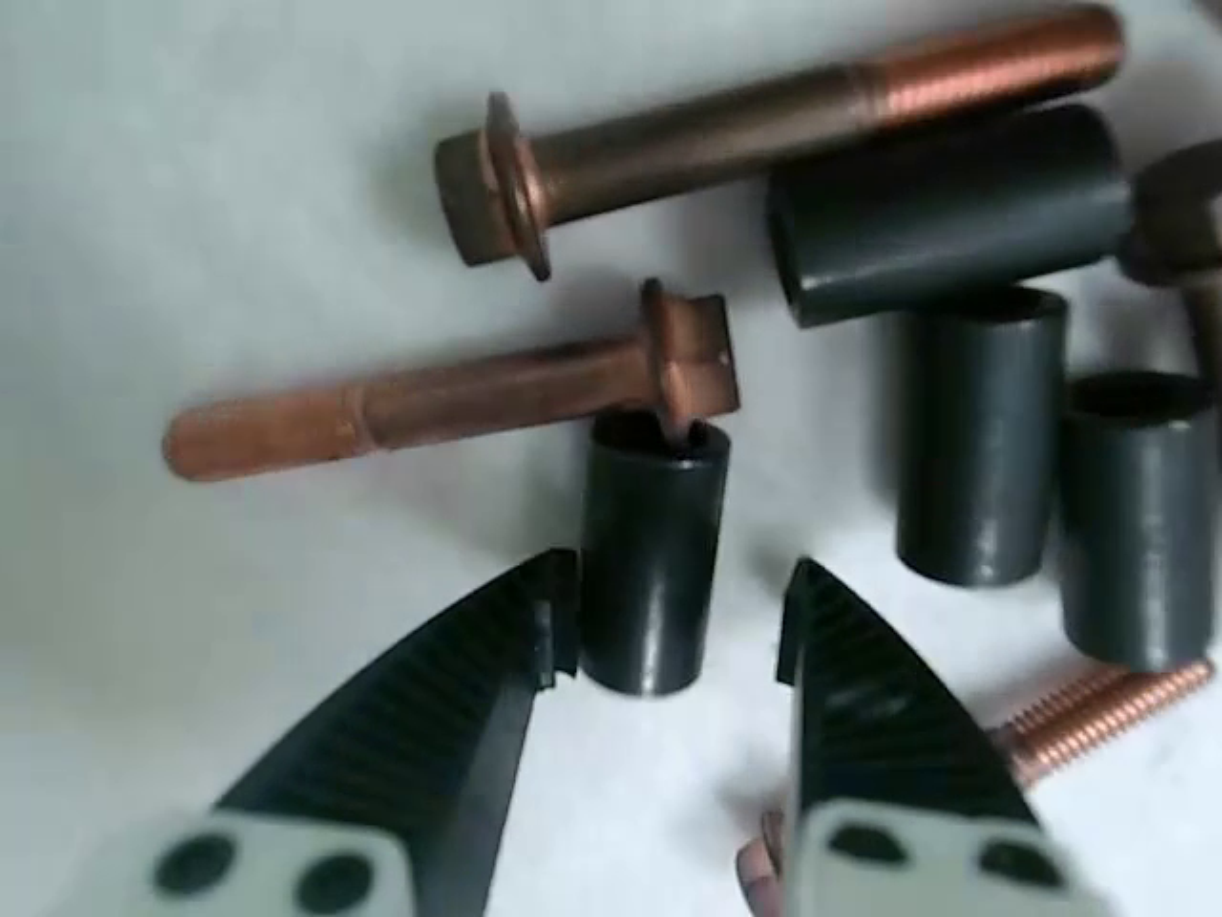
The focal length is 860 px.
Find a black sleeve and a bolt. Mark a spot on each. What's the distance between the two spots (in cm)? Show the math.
Black sleeve: at (653, 554), depth ≈ 13.2 cm
Bolt: at (449, 405), depth ≈ 13.6 cm
Difference in the image plane ≈ 4.0 cm
Depth difference = 13.6 - 13.2 = 0.4 cm
Distance = sqrt(difference in the image plane^2 + depth difference^2) = sqrt(4.0^2 + 0.4^2) = 4.0 cm
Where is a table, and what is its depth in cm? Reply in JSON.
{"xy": [231, 191], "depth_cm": 13.8}
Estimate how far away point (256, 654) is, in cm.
16.4
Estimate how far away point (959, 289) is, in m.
0.122
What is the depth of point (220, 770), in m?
0.174
